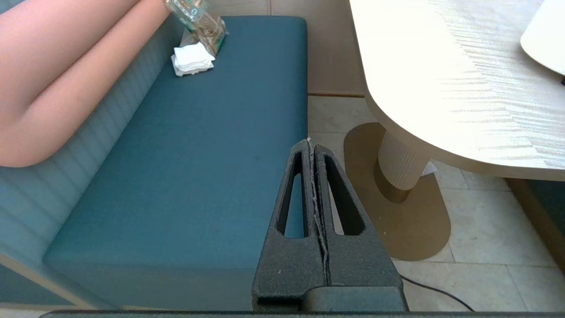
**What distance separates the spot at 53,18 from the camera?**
20.2 in

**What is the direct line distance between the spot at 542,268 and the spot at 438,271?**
15.2 in

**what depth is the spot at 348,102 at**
63.8 in

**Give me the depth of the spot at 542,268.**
40.3 in

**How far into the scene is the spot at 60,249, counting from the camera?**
20.9 in

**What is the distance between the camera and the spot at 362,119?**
59.7 in

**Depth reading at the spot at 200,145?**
28.3 in

